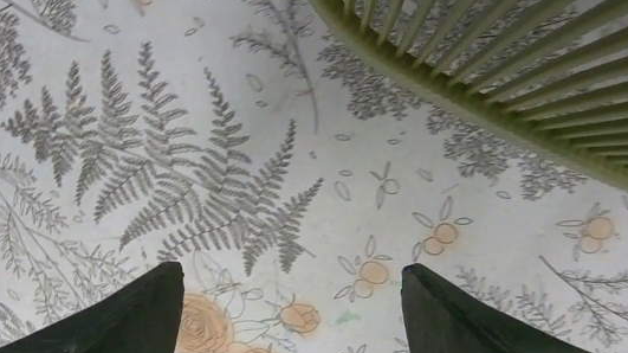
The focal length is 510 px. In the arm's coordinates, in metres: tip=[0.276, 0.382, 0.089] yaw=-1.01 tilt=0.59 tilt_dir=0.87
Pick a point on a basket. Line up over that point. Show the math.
Basket: pixel (485, 13)
Going straight down, the gripper lands at: (330, 196)
Gap right in the picture: about 0.058 m
Gap up in the picture: about 0.075 m
Picture right, in the arm's axes = (cos(yaw), sin(yaw)) = (cos(-1.01), sin(-1.01)) = (0.532, -0.847)
Picture up, in the arm's axes = (-sin(yaw), cos(yaw)) = (0.847, 0.532)
Move = gap right * picture right + gap up * picture up = 0.058 * (0.532, -0.847) + 0.075 * (0.847, 0.532) = (0.094, -0.009) m
New position = tip + move = (0.276, 0.382) + (0.094, -0.009) = (0.370, 0.373) m
Length of the move = sqrt(0.094^2 + (-0.009)^2) = 0.094 m
Already lined up (within 0.02 m)? 0.094 >= 0.02, so no
